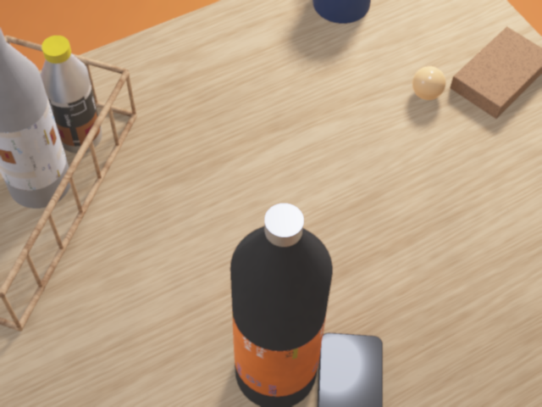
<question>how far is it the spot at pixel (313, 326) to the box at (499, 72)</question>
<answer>approximately 53.0 cm</answer>
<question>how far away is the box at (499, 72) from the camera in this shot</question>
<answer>approximately 115.2 cm</answer>
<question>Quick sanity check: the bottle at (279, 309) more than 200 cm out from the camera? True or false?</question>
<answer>false</answer>
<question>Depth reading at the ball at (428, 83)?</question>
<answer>approximately 112.4 cm</answer>
